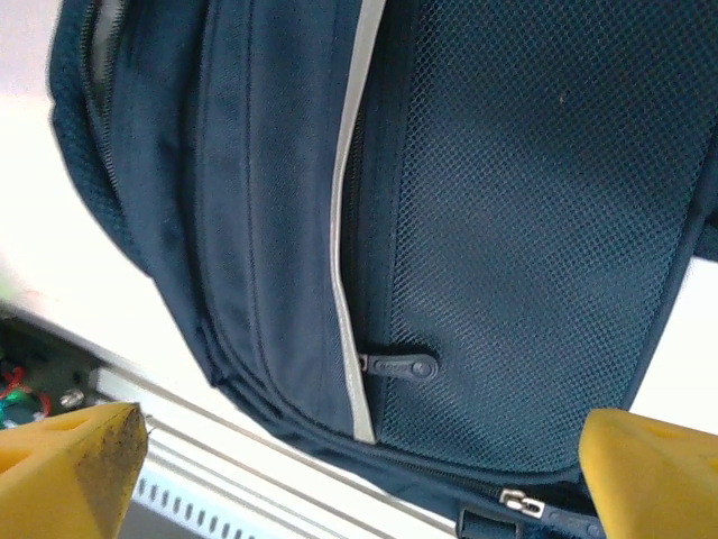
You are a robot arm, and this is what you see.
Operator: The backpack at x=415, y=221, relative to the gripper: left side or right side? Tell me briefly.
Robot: From what I can see, right.
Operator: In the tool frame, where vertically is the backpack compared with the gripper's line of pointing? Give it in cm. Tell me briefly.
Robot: Roughly 1.8 cm up.
